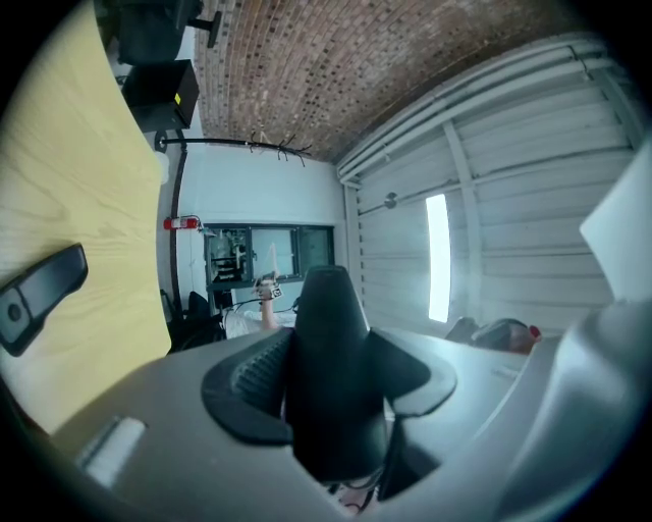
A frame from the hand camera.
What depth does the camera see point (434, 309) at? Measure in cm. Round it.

I'd estimate 125 cm.

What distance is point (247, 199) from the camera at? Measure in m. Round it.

Maybe 2.00 m.

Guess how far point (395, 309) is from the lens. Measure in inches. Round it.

It's 83 in away.

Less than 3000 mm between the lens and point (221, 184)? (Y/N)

Y.

